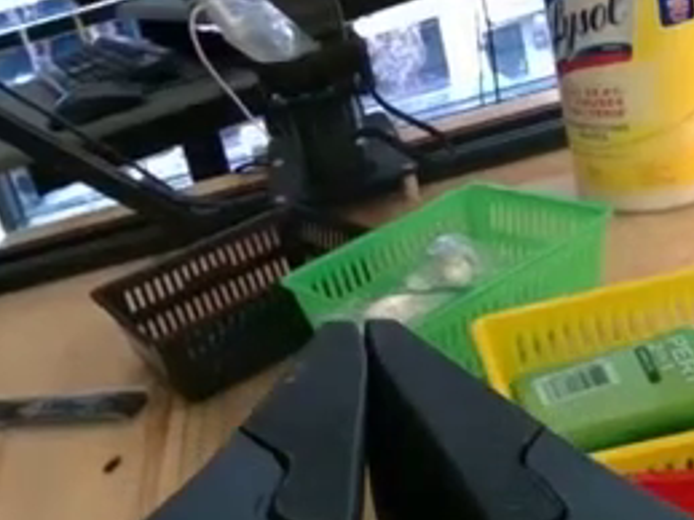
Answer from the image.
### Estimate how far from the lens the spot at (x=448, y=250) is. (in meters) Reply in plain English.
The estimated depth of the spot at (x=448, y=250) from the camera is 0.403m.

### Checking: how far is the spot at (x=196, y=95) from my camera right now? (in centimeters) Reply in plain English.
The estimated depth of the spot at (x=196, y=95) from the camera is 103.6cm.

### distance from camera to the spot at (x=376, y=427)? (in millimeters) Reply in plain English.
Seen from the camera, the spot at (x=376, y=427) lies at a depth of 91mm.

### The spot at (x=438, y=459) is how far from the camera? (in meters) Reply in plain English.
Looking through the camera, the spot at (x=438, y=459) is about 0.073m away.

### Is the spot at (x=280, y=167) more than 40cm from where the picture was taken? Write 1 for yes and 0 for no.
1

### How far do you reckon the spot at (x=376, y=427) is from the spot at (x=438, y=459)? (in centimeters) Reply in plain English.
The real-world distance between the spot at (x=376, y=427) and the spot at (x=438, y=459) is approximately 1.8cm.

